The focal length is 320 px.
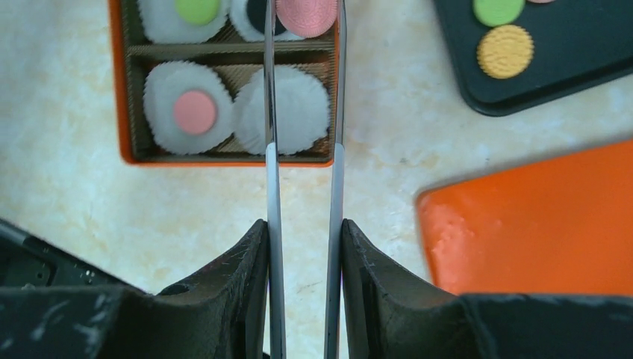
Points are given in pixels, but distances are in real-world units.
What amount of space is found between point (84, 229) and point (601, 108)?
22.18 inches

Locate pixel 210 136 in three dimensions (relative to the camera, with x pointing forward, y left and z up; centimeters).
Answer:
(32.8, 10.8, 4.6)

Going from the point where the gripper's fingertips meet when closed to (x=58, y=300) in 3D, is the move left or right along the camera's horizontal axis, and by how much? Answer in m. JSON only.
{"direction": "left", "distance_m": 0.023}

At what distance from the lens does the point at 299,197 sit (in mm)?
344

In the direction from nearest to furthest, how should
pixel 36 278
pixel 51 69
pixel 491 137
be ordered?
pixel 491 137, pixel 51 69, pixel 36 278

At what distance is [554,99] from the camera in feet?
0.975

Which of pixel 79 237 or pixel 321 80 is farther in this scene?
pixel 79 237

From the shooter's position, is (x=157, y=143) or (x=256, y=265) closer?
(x=256, y=265)

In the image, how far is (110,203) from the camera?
359 millimetres

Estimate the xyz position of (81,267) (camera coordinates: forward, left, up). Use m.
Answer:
(0.370, 0.273, -0.099)

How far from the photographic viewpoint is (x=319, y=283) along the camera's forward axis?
35.5cm

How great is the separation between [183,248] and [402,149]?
26.2cm

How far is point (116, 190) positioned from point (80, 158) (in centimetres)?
5.3

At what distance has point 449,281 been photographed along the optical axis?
34.3cm

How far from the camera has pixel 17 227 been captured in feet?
1.217

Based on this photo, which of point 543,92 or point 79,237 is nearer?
point 543,92

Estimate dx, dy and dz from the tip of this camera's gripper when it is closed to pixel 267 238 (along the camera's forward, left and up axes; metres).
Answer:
(-0.024, 0.015, -0.001)

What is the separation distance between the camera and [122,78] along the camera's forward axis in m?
0.288

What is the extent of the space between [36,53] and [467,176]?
476mm

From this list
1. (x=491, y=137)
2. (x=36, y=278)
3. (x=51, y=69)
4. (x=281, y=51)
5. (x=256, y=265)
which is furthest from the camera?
(x=36, y=278)

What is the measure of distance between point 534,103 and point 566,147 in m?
0.067

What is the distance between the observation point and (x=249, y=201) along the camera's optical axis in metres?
0.349

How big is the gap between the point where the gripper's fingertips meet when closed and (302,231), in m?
0.203

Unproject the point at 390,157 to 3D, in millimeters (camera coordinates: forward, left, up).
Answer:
(333, -76, 25)

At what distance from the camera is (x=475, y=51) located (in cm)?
31.5

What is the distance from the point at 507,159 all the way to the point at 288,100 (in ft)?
0.753

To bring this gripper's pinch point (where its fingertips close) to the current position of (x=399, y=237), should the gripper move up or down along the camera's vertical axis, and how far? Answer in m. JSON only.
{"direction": "down", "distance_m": 0.039}
